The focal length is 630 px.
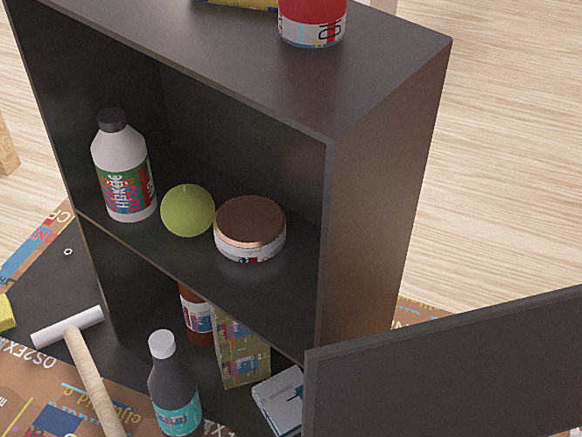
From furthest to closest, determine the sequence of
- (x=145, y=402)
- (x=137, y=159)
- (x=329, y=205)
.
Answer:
(x=145, y=402) → (x=137, y=159) → (x=329, y=205)

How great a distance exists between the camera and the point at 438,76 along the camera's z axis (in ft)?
1.69

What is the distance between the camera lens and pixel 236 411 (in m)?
0.93

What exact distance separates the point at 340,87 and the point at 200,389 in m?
0.63

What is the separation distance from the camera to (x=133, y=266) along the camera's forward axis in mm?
942

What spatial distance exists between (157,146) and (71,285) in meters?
0.37

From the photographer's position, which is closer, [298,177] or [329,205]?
[329,205]

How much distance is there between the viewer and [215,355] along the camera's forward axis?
0.99m

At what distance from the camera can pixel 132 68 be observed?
0.76 metres

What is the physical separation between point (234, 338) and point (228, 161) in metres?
0.24

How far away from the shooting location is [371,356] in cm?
52.7

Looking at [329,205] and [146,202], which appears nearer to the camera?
[329,205]

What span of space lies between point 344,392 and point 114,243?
0.45 metres

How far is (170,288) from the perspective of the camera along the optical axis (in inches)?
41.43

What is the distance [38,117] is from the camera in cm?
253.4

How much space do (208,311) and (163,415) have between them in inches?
6.66

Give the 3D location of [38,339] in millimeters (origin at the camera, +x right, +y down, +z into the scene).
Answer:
(-391, 187, 988)

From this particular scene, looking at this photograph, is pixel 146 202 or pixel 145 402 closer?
pixel 146 202

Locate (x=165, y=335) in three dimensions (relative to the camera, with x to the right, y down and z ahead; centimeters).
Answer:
(-14.8, 13.9, 75.1)

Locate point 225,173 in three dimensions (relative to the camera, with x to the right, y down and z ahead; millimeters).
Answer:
(-87, -59, 836)

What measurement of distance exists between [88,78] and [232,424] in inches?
20.33

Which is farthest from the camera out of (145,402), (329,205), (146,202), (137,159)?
(145,402)

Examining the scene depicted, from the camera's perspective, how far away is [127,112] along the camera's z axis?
2.571 feet
